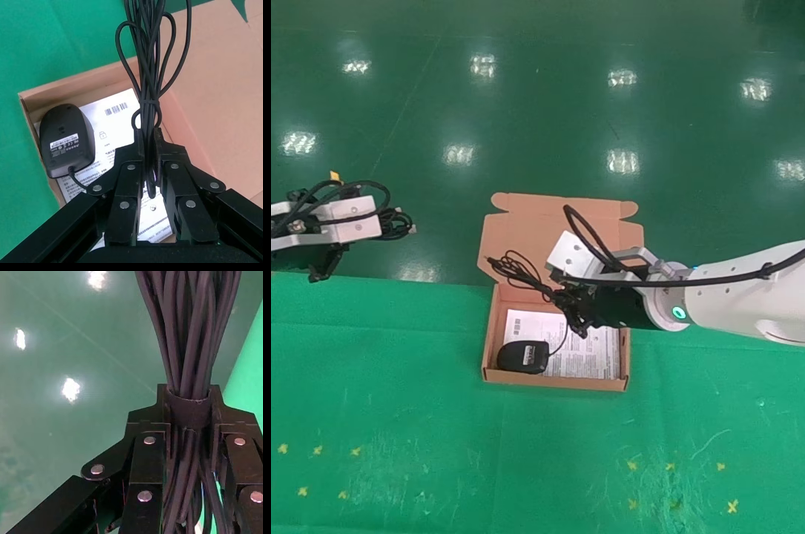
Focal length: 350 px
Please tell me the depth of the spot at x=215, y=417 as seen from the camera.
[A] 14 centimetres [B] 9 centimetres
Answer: [A] 14 centimetres
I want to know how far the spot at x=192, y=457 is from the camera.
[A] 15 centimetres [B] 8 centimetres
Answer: [A] 15 centimetres
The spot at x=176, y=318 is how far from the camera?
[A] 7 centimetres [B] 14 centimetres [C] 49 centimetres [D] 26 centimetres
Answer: [B] 14 centimetres
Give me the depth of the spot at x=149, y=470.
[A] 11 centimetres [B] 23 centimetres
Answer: [A] 11 centimetres
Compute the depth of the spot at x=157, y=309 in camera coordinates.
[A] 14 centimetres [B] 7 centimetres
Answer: [A] 14 centimetres
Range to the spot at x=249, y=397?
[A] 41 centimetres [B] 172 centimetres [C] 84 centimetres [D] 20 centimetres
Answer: [A] 41 centimetres
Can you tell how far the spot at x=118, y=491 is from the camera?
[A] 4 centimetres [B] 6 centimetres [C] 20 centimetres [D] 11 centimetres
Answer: [D] 11 centimetres
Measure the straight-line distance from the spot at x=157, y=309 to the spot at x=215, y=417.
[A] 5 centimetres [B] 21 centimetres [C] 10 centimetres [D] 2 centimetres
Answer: [A] 5 centimetres
